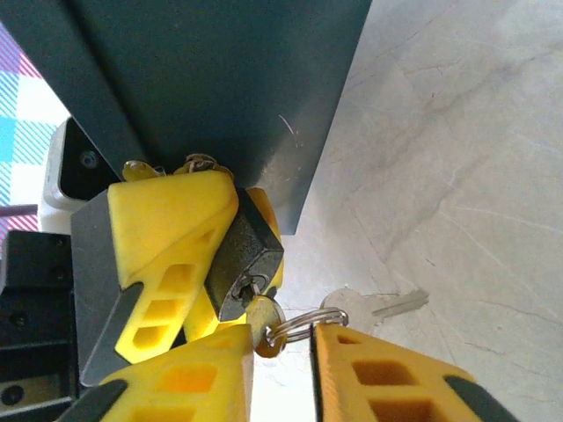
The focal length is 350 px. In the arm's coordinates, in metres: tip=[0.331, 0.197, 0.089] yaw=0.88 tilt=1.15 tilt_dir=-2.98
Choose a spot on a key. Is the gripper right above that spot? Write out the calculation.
Key: pixel (262, 317)
Going straight down, the gripper lands at: (282, 342)
Error right in the image ≈ -0.003 m
Error up in the image ≈ 0.007 m
Image right, in the arm's axes = (cos(yaw), sin(yaw)) = (cos(0.88), sin(0.88)) = (0.637, 0.771)
Image up, in the arm's axes = (-sin(yaw), cos(yaw)) = (-0.771, 0.637)
Move = error right * image right + error up * image up = -0.003 * (0.637, 0.771) + 0.007 * (-0.771, 0.637) = (-0.007, 0.002) m
Target = tip + move = (0.331, 0.197) + (-0.007, 0.002) = (0.324, 0.199) m
Length of the move = sqrt((-0.007)^2 + 0.002^2) = 0.007 m
Lined up (within 0.02 m)? 0.007 < 0.02, so yes
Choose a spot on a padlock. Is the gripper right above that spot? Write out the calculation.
Padlock: pixel (251, 255)
Going straight down, the gripper lands at: (282, 342)
Error right in the image ≈ -0.001 m
Error up in the image ≈ 0.024 m
Image right, in the arm's axes = (cos(yaw), sin(yaw)) = (cos(0.88), sin(0.88)) = (0.637, 0.771)
Image up, in the arm's axes = (-sin(yaw), cos(yaw)) = (-0.771, 0.637)
Move = error right * image right + error up * image up = -0.001 * (0.637, 0.771) + 0.024 * (-0.771, 0.637) = (-0.019, 0.015) m
Target = tip + move = (0.331, 0.197) + (-0.019, 0.015) = (0.312, 0.212) m
Length of the move = sqrt((-0.019)^2 + 0.015^2) = 0.024 m
Lined up (within 0.02 m)? 0.024 >= 0.02, so no
